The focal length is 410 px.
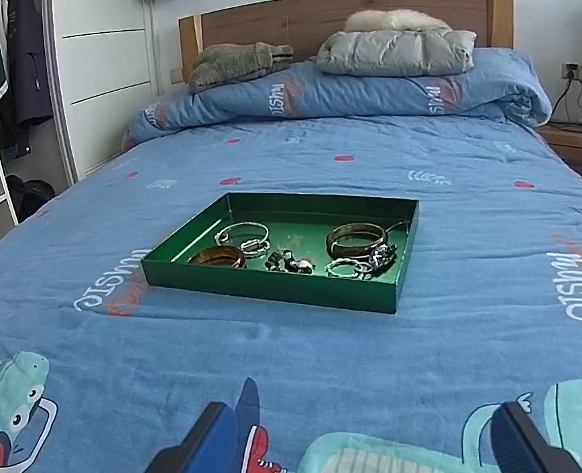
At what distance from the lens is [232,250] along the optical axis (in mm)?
511

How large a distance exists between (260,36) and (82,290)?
1.66 m

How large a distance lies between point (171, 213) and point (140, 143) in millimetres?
1008

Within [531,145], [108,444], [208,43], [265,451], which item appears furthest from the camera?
[208,43]

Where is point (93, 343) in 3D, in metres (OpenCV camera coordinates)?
(-0.220, 0.106, 0.403)

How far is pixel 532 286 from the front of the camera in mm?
382

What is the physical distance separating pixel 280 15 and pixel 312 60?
0.46 metres

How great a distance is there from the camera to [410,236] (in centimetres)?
45.5

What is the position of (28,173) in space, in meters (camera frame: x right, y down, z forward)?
(-1.237, -0.332, 1.629)

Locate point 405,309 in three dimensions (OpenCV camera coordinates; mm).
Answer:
(110, 70, 381)

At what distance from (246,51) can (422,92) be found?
0.68m

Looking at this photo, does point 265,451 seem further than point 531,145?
No

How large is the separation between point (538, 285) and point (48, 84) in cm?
180.3

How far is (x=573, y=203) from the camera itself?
58.7cm

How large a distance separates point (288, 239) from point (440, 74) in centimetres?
105.7

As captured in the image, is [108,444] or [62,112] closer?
[108,444]

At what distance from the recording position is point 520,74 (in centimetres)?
125.8

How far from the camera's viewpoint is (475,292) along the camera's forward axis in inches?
15.36

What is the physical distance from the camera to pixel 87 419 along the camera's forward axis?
30.9cm

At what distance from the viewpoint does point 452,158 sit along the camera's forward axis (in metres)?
0.87

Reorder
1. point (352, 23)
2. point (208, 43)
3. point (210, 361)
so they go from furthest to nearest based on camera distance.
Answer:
point (208, 43) → point (352, 23) → point (210, 361)

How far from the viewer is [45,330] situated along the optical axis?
1.442 ft
